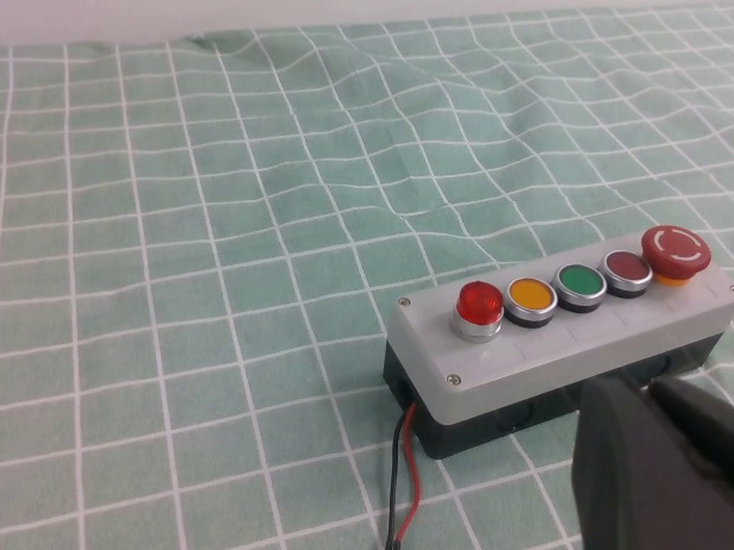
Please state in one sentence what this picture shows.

The picture shows a grey and black control box with coloured buttons lying on a green and white checked cloth.

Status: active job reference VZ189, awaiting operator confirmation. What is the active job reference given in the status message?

VZ189

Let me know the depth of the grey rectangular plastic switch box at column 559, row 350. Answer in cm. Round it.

Somewhere near 38 centimetres.

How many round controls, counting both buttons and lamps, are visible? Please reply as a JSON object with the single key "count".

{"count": 5}

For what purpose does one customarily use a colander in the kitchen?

A colander is used to drain liquid from foods such as cooked pasta or washed vegetables.

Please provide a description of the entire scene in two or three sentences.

A grey and black control box with a row of coloured round controls, including a red mushroom-shaped one, rests on a pale green cloth with a white grid pattern. A red wire and a black wire extend from the end of the box towards the bottom of the view. A dark object, likely part of the gripper, is visible in the lower right corner.

